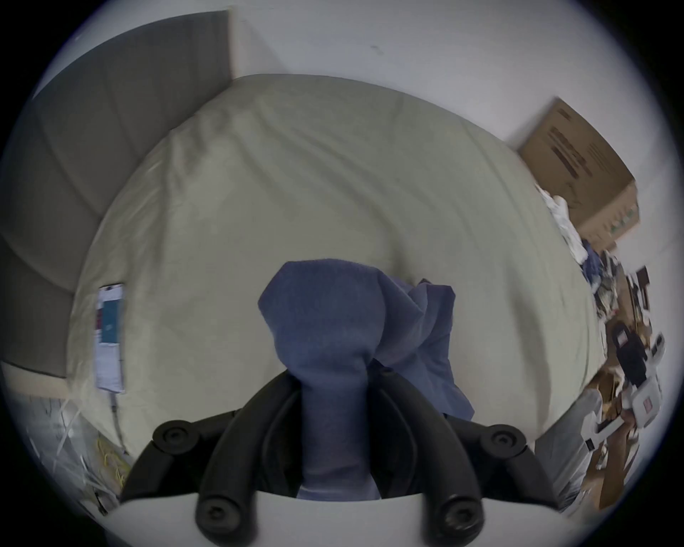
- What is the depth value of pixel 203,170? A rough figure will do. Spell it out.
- twenty-seven centimetres
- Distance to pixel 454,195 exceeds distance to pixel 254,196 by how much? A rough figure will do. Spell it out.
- eight centimetres
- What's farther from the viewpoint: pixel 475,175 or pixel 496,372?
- pixel 475,175
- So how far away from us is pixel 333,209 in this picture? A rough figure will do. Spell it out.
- twenty-seven centimetres
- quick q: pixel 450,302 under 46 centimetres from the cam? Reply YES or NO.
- YES
